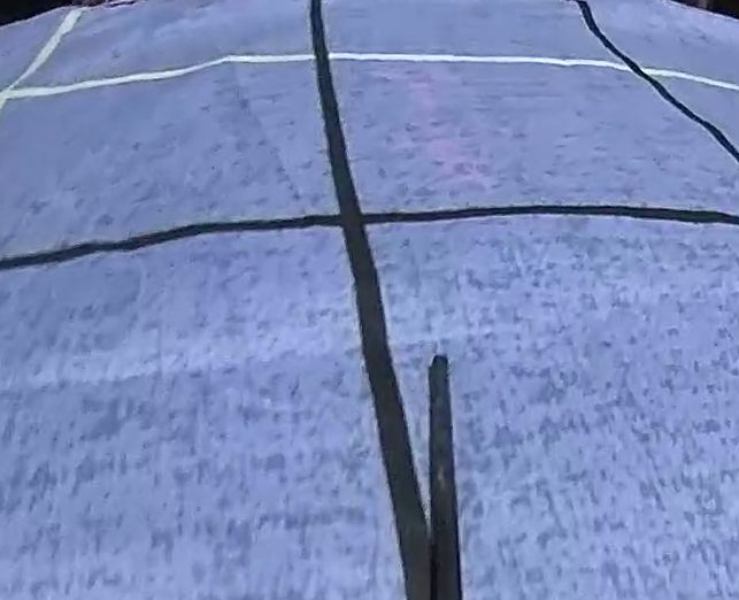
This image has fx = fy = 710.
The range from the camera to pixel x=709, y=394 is 16.6cm.
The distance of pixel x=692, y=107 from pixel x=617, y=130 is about 6.5cm.
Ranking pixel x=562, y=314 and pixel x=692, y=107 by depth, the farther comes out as pixel x=692, y=107.
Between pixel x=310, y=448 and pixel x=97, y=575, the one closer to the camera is pixel x=97, y=575.
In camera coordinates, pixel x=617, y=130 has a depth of 28.0cm.
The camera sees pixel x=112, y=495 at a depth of 14.0cm.
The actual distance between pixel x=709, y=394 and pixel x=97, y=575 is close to 15.1cm.
